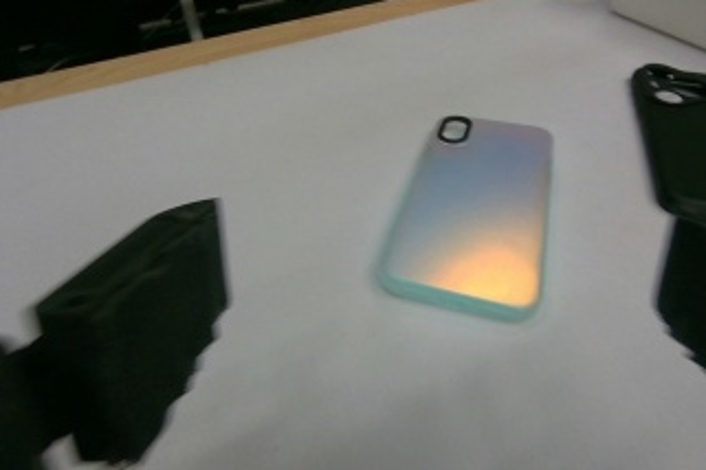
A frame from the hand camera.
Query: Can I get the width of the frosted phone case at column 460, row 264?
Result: about 7.3 cm
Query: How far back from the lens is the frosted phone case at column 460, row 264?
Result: about 22.3 cm
